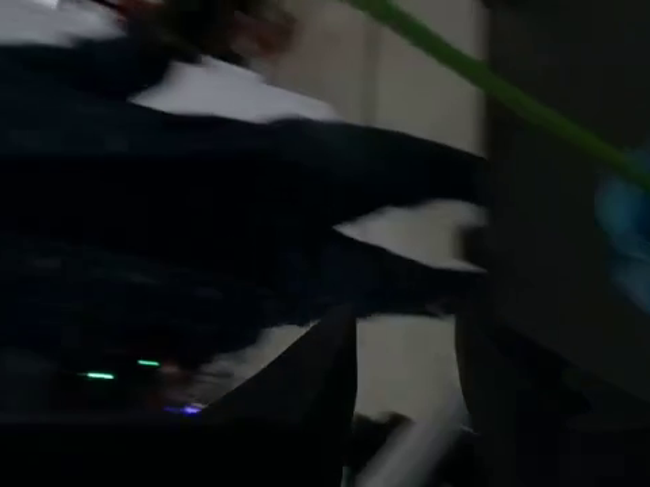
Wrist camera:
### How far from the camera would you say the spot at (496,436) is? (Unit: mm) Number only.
78

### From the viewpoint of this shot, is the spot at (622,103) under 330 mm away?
yes

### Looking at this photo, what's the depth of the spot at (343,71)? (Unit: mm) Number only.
2744

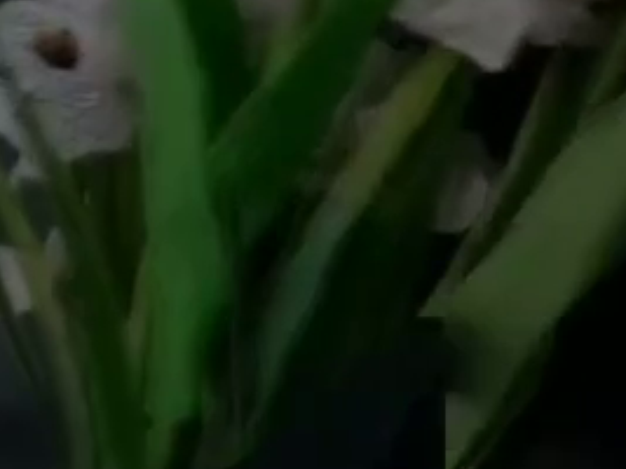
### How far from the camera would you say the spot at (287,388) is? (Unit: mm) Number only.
117

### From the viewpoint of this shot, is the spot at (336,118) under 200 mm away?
yes

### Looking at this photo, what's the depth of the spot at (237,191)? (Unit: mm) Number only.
111

